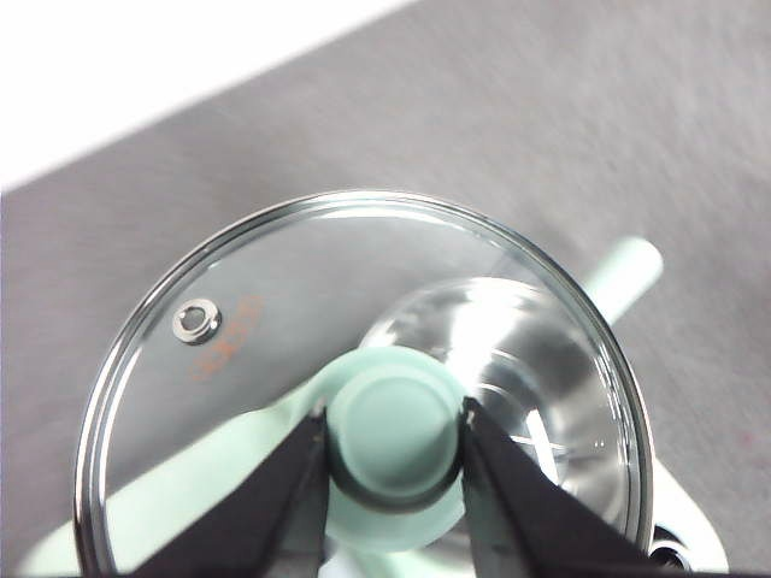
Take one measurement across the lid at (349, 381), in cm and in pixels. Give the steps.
Physical span ≈ 15.0 cm
Endpoints: (98, 381), (634, 381)
Apparent span = 634 − 98 = 536 px
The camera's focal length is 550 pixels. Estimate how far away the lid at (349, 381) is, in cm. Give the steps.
Distance from the camera = focal length × physical span / apparent span = 550 × 15.0 / 536 = 15.4 cm
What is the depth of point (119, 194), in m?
0.49
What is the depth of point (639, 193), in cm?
51.2
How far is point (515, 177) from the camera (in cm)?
51.3
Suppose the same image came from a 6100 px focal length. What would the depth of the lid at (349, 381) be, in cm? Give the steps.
Distance from the camera = focal length × physical span / apparent span = 6100 × 15.0 / 536 = 170.7 cm
